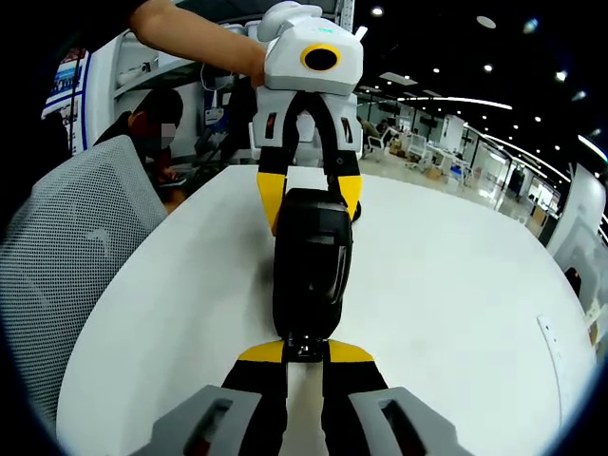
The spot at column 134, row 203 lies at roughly 0.204 m from the camera.
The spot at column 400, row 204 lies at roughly 0.344 m from the camera.
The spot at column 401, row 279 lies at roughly 0.188 m from the camera.
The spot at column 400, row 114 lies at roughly 4.119 m from the camera.
